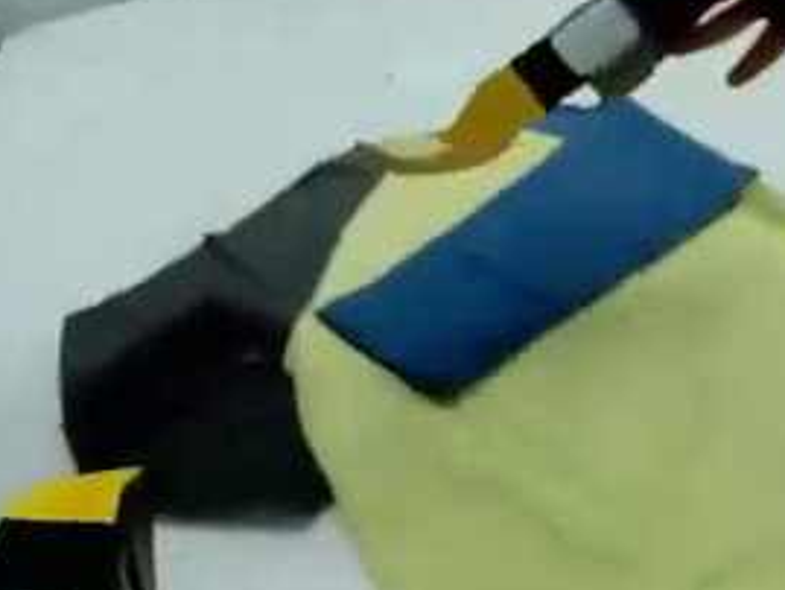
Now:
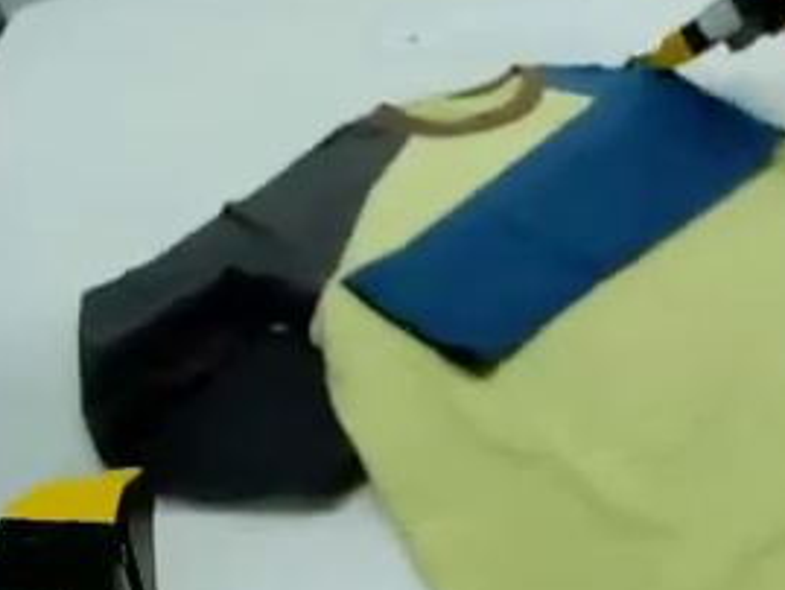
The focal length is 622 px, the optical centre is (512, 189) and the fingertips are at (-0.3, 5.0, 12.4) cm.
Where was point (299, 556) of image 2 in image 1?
[271, 574]
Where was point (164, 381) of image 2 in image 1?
[142, 404]
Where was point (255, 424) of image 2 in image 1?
[229, 448]
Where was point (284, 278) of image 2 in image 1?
[259, 309]
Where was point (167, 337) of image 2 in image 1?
[145, 362]
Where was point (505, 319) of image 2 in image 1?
[470, 352]
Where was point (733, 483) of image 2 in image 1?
[690, 514]
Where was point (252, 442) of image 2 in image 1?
[227, 464]
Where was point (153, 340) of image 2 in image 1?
[131, 364]
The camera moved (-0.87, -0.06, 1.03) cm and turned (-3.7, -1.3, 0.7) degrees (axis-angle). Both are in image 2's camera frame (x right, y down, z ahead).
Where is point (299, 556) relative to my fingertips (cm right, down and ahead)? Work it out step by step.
Same point in image 1: (271, 574)
Lens distortion: too large to triangulate
Depth by eye: about 19.6 cm
Right of the camera: about -8.1 cm
Down from the camera: about 13.9 cm
From the fingertips = (right, down, depth) - fingertips = (-8.1, 13.9, 19.6) - (-0.3, 5.0, 12.4) = (-7.8, 8.9, 7.2) cm
Would the fingertips close on that exact spot? no
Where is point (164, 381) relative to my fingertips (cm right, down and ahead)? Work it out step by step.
Same point in image 1: (142, 404)
Lens distortion: too large to triangulate
Depth by eye: about 24.1 cm
Right of the camera: about -15.8 cm
Down from the camera: about 8.7 cm
From the fingertips = (right, down, depth) - fingertips = (-15.8, 8.7, 24.1) - (-0.3, 5.0, 12.4) = (-15.5, 3.7, 11.7) cm
Would the fingertips close on that exact spot? no
